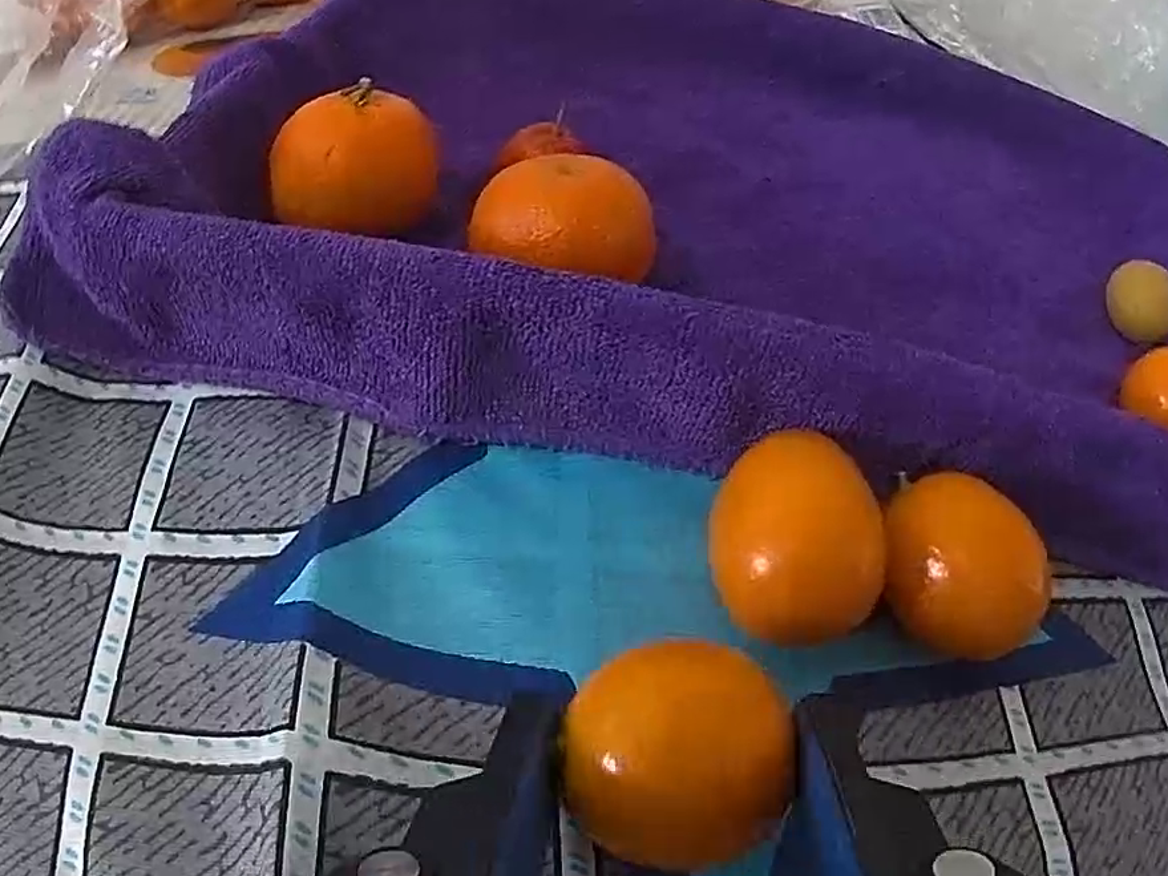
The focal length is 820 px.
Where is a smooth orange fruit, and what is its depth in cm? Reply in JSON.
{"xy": [674, 739], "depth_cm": 10.3}
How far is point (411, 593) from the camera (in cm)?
13.5
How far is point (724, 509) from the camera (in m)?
0.138
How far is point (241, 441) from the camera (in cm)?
14.5
